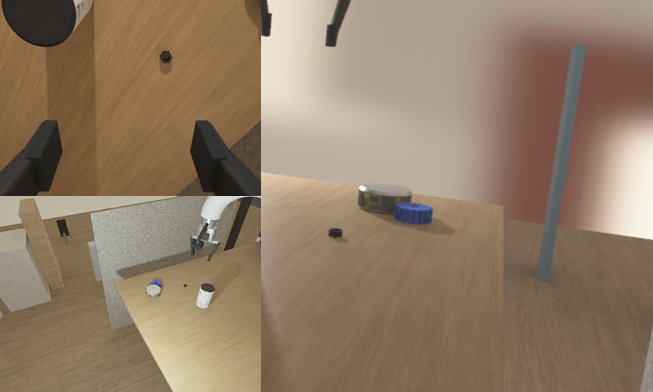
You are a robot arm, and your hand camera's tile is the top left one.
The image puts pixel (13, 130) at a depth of 42.9 cm.
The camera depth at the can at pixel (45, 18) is 20.4 cm.
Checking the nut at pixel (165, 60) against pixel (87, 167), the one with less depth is the nut at pixel (165, 60).
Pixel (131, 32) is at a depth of 33.3 cm.
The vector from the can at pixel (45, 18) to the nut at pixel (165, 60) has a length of 19.7 cm.
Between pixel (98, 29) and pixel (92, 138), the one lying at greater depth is pixel (92, 138).
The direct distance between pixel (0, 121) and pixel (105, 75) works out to 22.1 cm.
